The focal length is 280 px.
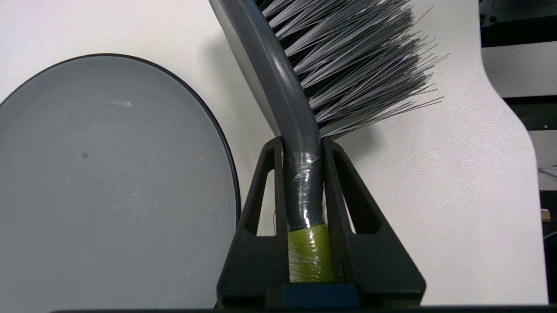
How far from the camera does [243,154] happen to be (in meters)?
0.194

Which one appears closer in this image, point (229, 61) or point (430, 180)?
point (430, 180)

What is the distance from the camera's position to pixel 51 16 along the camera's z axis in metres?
0.245

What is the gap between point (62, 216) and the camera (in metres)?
0.211

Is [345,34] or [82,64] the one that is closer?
[345,34]

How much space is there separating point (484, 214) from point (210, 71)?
0.200 m

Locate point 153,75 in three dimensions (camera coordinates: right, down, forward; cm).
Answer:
(-9.1, -6.0, 19.6)

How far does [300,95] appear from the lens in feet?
0.395

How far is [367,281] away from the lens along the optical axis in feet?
0.220

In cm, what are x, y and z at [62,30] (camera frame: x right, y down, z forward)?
(-19.0, -11.3, 24.1)

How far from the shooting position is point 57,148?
8.52 inches

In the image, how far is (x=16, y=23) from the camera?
0.830 feet

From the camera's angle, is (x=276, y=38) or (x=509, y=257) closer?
(x=276, y=38)

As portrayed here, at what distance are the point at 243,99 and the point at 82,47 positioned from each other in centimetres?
15.5

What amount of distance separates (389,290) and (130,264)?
19.2 centimetres

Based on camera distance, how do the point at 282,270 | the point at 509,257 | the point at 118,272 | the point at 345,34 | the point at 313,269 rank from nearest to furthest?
the point at 282,270 < the point at 313,269 < the point at 345,34 < the point at 509,257 < the point at 118,272

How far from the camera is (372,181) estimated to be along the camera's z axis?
0.572ft

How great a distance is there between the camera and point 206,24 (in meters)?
0.210

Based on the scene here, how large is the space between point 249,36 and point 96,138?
16.0 centimetres

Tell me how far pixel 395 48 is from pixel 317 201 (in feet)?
0.261

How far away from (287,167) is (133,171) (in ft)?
0.459

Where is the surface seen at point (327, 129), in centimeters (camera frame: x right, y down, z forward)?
(2.1, -1.5, 13.2)

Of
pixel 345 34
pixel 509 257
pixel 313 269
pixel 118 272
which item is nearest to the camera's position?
pixel 313 269
